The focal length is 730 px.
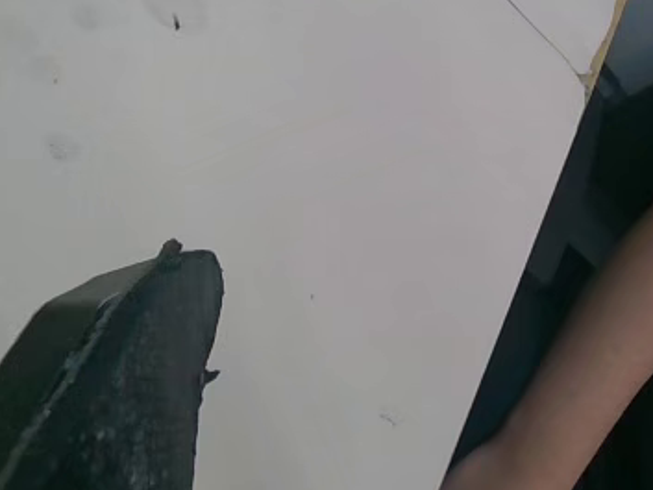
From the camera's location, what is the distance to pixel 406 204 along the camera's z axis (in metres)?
0.222

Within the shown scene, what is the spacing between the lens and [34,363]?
2.70 inches

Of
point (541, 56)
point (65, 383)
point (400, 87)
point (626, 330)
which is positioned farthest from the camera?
point (626, 330)

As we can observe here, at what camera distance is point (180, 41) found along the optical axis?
0.197m

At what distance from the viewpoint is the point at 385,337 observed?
202mm

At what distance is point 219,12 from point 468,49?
0.101 m

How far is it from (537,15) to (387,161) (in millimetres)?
126

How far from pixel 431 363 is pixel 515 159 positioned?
0.296ft

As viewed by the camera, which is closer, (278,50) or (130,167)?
(130,167)

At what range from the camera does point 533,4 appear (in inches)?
11.76

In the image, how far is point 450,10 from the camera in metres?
0.265

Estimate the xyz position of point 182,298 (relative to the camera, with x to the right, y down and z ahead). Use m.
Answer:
(-0.017, 0.006, 0.090)

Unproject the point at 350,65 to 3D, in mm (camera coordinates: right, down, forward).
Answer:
(8, -56, 227)

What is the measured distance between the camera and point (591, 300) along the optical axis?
44.8 centimetres

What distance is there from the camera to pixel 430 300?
21.5 centimetres

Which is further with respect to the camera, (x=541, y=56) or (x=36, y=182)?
(x=541, y=56)

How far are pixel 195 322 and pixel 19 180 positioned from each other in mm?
88

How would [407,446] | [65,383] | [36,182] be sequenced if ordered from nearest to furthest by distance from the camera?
[65,383] < [36,182] < [407,446]

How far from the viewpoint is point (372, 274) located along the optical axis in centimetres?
20.6

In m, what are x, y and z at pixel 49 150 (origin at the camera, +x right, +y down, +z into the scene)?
(-0.061, -0.021, 0.170)

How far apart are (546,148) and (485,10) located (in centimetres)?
6.1

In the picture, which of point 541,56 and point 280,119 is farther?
point 541,56
